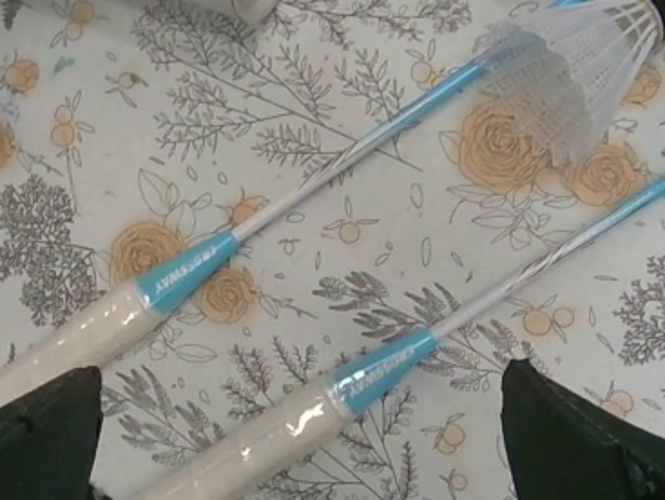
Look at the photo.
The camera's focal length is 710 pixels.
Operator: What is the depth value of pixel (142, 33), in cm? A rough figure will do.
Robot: 34
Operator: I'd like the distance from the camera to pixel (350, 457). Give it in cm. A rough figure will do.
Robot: 31
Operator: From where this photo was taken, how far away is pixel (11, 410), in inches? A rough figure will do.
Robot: 4
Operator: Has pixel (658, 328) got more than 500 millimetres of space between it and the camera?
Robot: no
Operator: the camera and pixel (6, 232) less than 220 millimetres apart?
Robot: no
